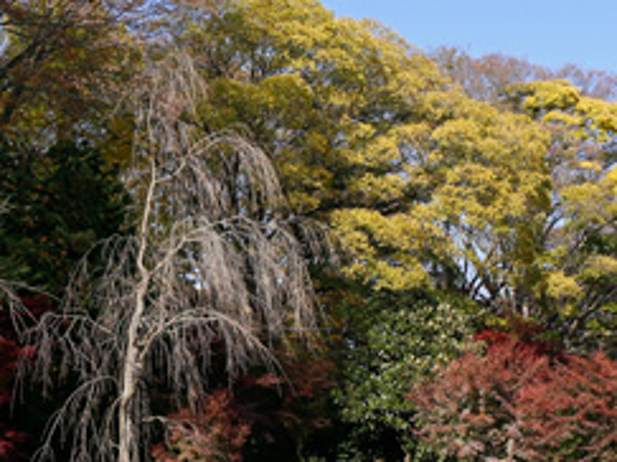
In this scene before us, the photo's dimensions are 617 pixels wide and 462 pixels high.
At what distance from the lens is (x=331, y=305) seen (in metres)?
18.7

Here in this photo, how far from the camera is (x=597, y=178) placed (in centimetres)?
2511

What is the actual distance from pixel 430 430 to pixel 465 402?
0.67 m

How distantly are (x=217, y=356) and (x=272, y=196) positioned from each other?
11.1 feet

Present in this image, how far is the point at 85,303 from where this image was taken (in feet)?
42.6

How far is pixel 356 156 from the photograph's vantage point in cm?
1954

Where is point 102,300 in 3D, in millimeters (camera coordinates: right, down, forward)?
(-2636, 898, 13077)

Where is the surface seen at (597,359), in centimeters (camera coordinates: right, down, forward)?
(440, 195, 1676)

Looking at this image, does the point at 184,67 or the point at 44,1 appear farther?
the point at 44,1

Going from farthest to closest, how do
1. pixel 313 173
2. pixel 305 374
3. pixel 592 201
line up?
pixel 592 201, pixel 313 173, pixel 305 374

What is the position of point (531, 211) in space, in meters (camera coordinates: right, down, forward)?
(4.56, -0.42, 22.16)

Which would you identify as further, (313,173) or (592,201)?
(592,201)

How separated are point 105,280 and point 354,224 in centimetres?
769

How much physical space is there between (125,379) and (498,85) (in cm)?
1870

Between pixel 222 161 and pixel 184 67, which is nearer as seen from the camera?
pixel 184 67

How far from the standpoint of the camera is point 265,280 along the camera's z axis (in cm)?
1247

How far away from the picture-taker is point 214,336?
14.1 metres

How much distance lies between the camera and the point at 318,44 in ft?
65.0

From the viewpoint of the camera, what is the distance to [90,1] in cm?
1599

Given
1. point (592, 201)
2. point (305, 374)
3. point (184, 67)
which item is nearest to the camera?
point (184, 67)

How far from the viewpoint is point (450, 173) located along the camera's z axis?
19911 millimetres

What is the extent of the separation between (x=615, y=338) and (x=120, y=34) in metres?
14.0

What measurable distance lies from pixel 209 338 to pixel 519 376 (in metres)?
4.79
